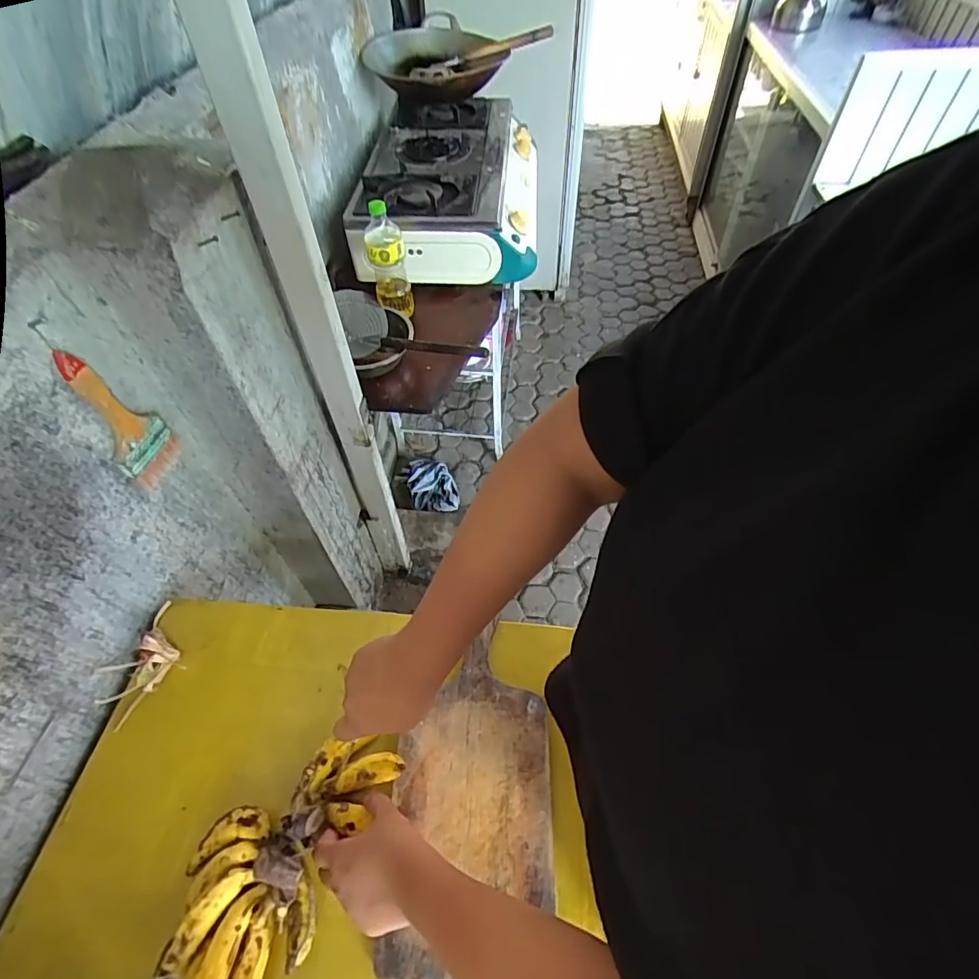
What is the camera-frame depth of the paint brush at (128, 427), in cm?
62.7
